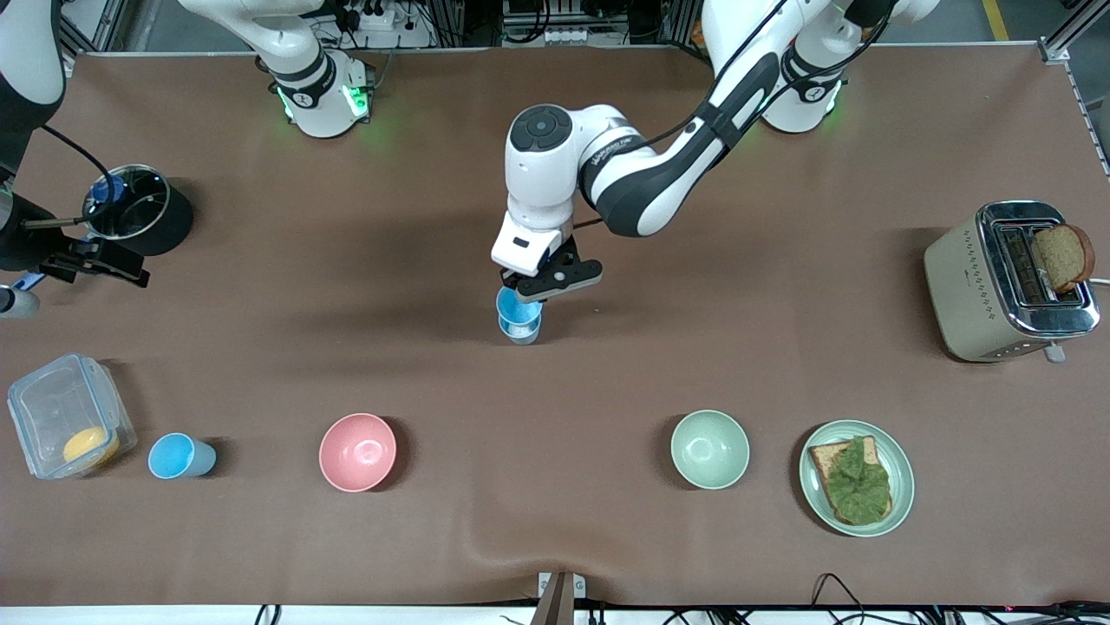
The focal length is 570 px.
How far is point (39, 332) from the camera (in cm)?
113.2
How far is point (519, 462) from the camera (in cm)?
102.9
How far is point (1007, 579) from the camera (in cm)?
94.3
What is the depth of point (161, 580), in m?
0.97
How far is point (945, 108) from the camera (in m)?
1.28
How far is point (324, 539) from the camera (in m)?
0.99
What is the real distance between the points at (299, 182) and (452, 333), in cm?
49.5
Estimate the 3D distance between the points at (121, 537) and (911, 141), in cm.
173.9
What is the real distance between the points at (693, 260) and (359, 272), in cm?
68.0
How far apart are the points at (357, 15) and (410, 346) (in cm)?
175.5
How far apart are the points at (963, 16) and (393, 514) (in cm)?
288.7
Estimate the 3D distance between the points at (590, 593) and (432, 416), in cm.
41.2
